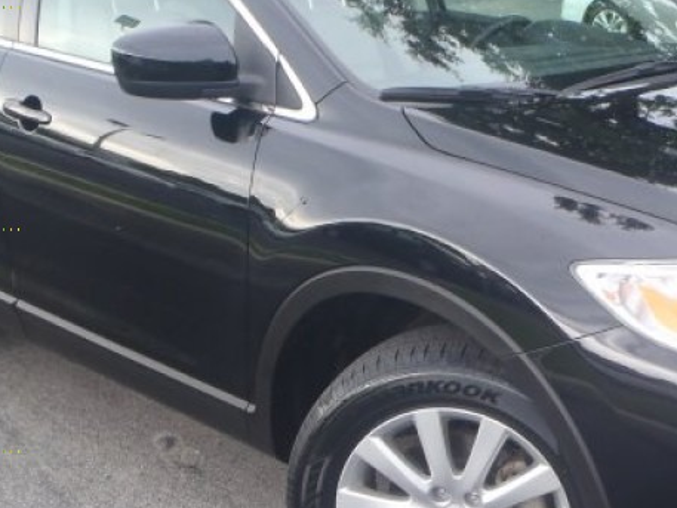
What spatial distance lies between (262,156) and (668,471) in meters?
1.27

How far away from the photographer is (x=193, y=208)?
3.33m

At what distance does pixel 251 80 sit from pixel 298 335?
63 centimetres

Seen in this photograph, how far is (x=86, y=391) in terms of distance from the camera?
4766 mm

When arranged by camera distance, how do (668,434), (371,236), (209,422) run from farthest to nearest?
(209,422) → (371,236) → (668,434)

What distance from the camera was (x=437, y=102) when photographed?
3.12m

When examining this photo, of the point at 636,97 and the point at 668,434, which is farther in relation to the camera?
the point at 636,97

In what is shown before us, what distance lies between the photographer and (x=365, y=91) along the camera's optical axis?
3.13 metres

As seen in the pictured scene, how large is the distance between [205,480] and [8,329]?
789 mm

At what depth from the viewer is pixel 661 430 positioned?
2423mm

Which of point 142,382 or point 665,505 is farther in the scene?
point 142,382

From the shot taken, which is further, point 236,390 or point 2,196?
point 2,196

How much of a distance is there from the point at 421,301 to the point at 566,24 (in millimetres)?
1349

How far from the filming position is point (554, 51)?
11.9ft

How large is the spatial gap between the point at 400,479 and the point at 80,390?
215 cm

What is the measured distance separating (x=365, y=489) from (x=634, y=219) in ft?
2.94

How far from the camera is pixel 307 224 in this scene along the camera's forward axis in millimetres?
3040

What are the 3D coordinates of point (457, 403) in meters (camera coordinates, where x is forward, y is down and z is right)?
(2.76, 0.31, 0.25)

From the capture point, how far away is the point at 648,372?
7.99ft

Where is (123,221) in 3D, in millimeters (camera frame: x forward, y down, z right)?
(3542, -85, -558)

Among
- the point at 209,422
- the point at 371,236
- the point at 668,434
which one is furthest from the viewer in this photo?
the point at 209,422

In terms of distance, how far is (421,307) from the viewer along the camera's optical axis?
287cm

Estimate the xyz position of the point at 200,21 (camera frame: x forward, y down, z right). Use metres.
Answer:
(3.39, -0.58, -0.34)
